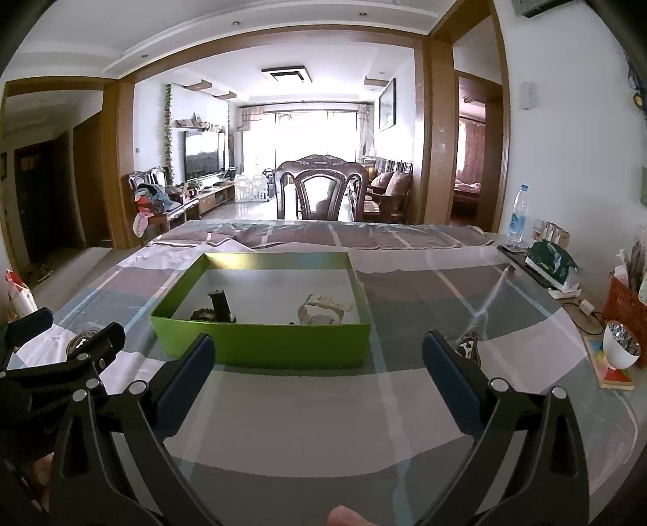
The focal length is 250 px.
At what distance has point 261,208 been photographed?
13.953ft

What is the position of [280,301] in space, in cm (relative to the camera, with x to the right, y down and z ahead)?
(-6.5, 6.2, 40.1)

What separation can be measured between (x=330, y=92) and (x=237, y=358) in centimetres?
573.9

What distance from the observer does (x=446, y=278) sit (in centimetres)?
50.8

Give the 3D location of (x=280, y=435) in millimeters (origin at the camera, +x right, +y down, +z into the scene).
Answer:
(-40, 175, 206)

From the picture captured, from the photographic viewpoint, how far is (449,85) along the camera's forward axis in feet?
5.34

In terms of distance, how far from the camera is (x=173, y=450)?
0.17 metres

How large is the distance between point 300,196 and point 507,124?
44.70 inches

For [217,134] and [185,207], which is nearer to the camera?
[185,207]

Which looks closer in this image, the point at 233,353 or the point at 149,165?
the point at 233,353

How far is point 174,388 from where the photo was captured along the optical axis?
6.9 centimetres

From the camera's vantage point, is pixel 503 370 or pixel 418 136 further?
pixel 418 136

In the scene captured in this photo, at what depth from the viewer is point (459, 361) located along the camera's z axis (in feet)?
0.26

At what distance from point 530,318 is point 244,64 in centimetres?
430.8

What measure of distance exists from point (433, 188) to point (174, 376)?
7.994 feet

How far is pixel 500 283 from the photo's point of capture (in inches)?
18.54

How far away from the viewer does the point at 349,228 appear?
806 mm

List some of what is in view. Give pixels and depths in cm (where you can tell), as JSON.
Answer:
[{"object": "water bottle", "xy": [517, 214]}, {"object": "cream watch", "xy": [323, 310], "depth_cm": 32.3}, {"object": "white bowl", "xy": [620, 349]}, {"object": "green box", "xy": [262, 344], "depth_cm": 27.0}, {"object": "dark wooden chair", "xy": [321, 191], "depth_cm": 114.4}, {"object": "black watch", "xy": [220, 305], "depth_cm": 32.0}]
